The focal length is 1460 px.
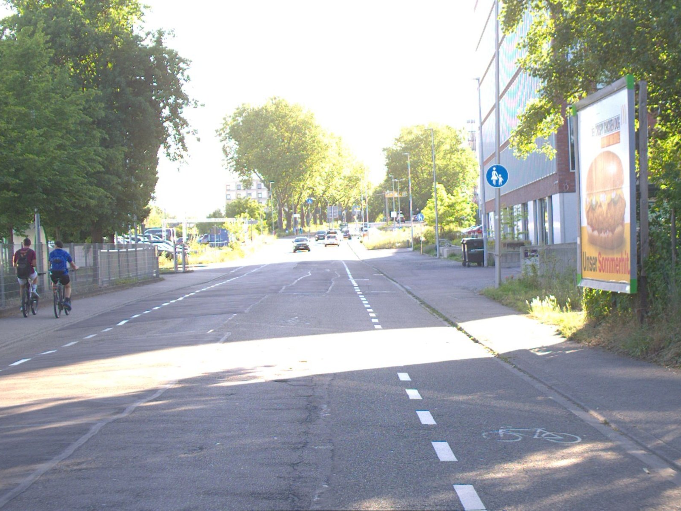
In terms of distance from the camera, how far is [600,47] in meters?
20.3

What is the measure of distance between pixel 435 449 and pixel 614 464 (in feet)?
4.56

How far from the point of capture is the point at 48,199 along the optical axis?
38.3 m

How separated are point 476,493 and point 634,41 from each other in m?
12.4

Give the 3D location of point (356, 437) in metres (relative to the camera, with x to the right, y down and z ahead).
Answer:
(0.13, 1.44, 11.60)

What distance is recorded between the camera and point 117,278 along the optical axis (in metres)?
54.3

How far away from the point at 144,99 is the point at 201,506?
4519 cm

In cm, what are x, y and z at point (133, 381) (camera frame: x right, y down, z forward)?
(-233, 141, 1645)

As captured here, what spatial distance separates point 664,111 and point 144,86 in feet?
117

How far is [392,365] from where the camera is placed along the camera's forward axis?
18.8 m

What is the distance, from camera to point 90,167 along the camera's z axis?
41.7 meters

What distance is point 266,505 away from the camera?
8.50m

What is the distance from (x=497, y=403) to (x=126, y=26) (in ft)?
136

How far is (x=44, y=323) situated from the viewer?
114ft

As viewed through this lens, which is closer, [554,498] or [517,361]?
[554,498]

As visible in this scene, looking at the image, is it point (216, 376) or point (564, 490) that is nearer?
point (564, 490)

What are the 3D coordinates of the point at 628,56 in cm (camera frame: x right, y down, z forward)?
(401, -275, 2025)

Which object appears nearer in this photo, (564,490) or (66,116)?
(564,490)

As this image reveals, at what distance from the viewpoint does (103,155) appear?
1851 inches

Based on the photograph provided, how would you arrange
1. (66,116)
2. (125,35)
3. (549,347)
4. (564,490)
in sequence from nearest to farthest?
(564,490) < (549,347) < (66,116) < (125,35)

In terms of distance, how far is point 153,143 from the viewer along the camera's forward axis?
5627 centimetres

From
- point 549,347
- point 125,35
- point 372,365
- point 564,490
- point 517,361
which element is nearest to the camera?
point 564,490

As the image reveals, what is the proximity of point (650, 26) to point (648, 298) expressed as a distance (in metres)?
3.86
